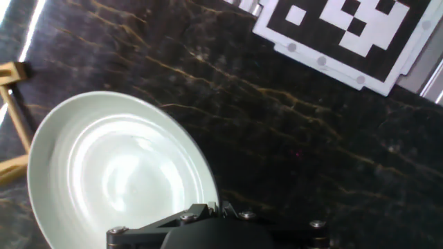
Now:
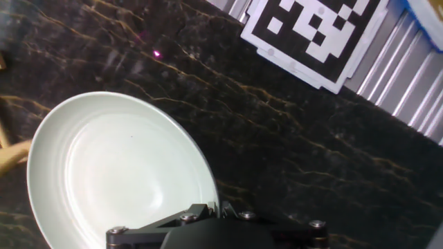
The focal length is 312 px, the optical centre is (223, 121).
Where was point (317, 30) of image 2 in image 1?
[353, 17]
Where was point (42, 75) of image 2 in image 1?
[57, 84]
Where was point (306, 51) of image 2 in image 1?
[340, 43]
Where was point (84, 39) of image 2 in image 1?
[91, 47]
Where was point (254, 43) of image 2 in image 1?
[270, 38]
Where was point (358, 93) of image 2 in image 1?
[421, 94]
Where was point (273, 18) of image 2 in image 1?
[293, 6]
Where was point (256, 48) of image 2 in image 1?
[273, 43]
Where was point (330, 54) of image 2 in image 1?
[374, 46]
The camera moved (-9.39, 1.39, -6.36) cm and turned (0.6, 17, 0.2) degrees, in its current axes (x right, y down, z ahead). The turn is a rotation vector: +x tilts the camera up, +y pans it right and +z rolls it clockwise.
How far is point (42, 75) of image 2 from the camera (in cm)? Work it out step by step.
Same point in image 1: (57, 84)
Lens distortion: small
With the camera's turn undone = (57, 84) rotated by (-0.6, -17, -0.2) degrees = (-89, 79)
Parallax in x = -89 - 42 = -131 px
Pixels from centre = -89 - 223 = -312 px
Depth = (focal length × move right - pixels from centre × move ahead) / parallax = (312 × (-9.39) - (-312) × (-6.36)) / (-131) = (-2929.68 - 1984.32) / (-131) = -4914 / (-131) = 37.5 cm
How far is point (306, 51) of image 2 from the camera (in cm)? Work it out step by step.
Same point in image 1: (340, 43)
Lens distortion: small
With the camera's turn undone = (340, 43) rotated by (-0.6, -17, -0.2) degrees = (242, 51)
Parallax in x = 242 - 306 = -64 px
Pixels from centre = 242 - 223 = 19 px
Depth = (focal length × move right - pixels from centre × move ahead) / parallax = (312 × (-9.39) - 19 × (-6.36)) / (-64) = (-2929.68 - (-120.84)) / (-64) = -2808.84 / (-64) = 43.9 cm
